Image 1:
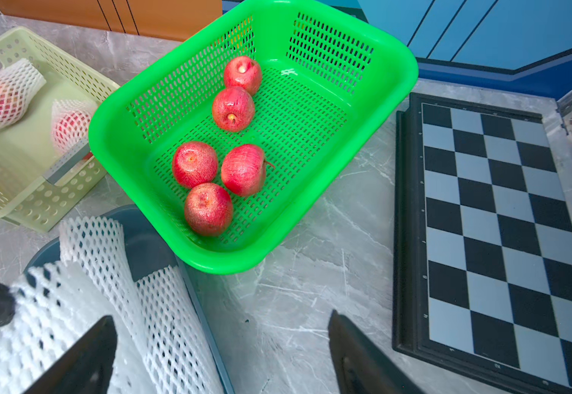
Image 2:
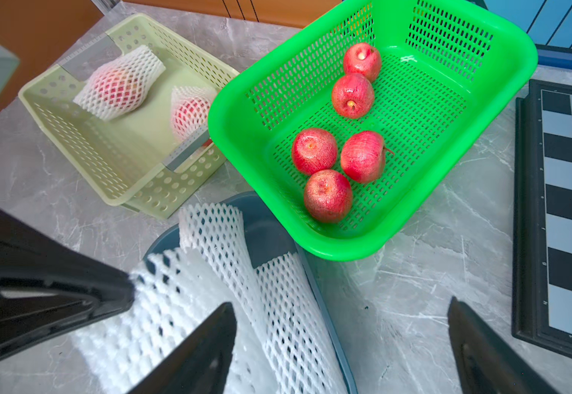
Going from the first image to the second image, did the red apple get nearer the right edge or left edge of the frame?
right edge
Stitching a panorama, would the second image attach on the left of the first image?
yes
